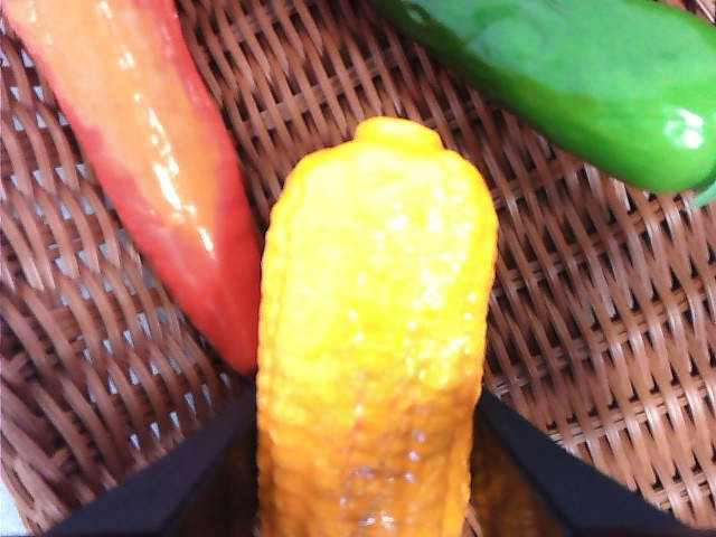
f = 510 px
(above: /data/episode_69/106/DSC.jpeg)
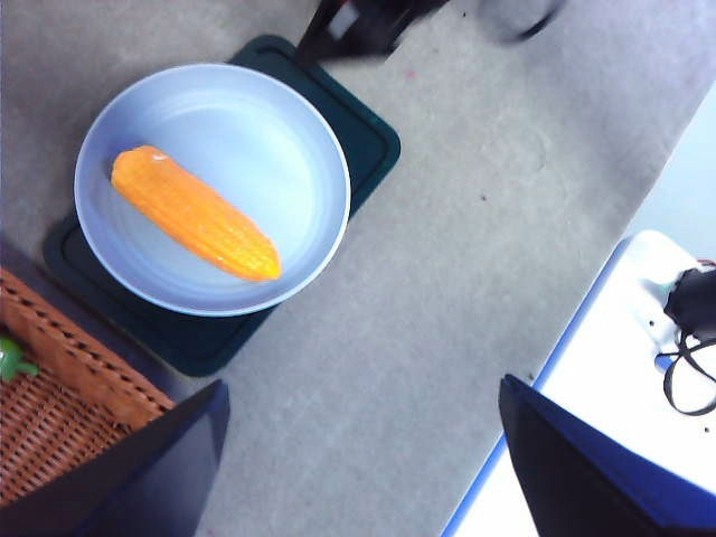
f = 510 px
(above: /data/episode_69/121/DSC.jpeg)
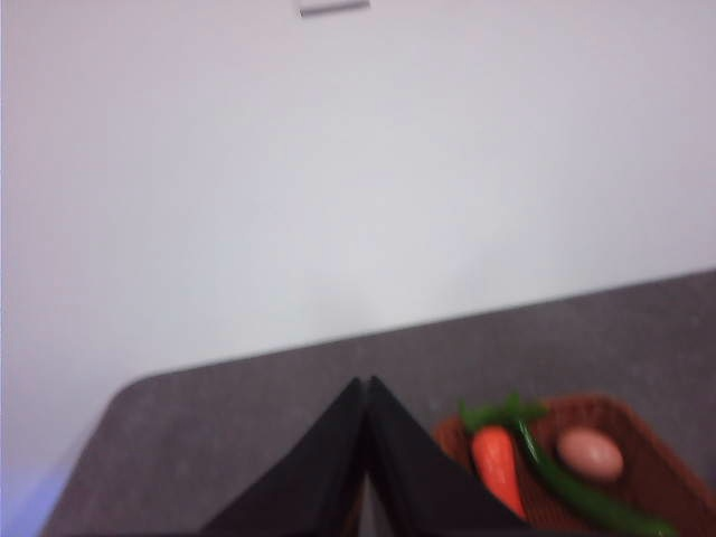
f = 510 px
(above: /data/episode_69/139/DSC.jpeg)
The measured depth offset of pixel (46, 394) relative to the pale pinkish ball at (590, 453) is 30.0 centimetres.
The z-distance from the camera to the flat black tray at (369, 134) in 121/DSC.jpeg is 45.7 centimetres.
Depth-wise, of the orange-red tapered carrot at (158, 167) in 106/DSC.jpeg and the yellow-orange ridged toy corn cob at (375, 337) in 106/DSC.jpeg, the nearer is the yellow-orange ridged toy corn cob.
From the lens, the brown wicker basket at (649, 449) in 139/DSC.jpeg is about 45.6 centimetres away.
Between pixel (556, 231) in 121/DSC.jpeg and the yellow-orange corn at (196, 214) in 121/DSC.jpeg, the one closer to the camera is the yellow-orange corn at (196, 214) in 121/DSC.jpeg.
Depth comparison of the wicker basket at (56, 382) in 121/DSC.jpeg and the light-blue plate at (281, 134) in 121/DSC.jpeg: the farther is the light-blue plate.
